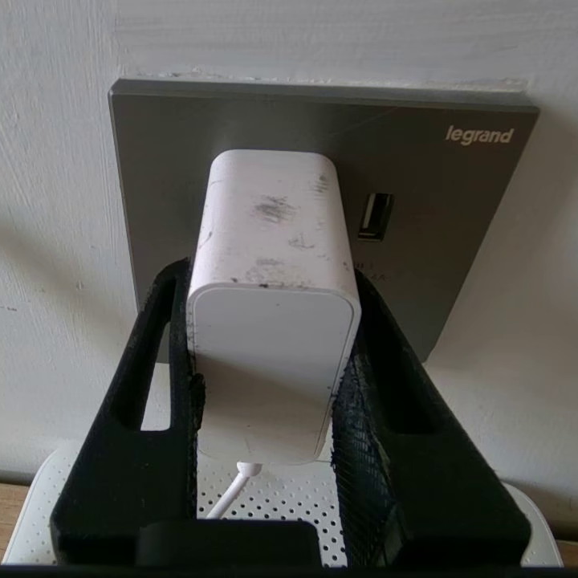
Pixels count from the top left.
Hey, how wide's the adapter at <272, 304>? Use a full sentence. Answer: A grasp on the adapter at <272, 304> requires a jaw opening of about 0.031 m.
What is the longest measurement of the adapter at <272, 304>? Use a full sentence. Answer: Based on the photo, the length of the adapter at <272, 304> is estimated at 0.074 m.
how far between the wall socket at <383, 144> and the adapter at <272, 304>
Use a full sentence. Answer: The actual distance between the wall socket at <383, 144> and the adapter at <272, 304> is close to 0.055 m.
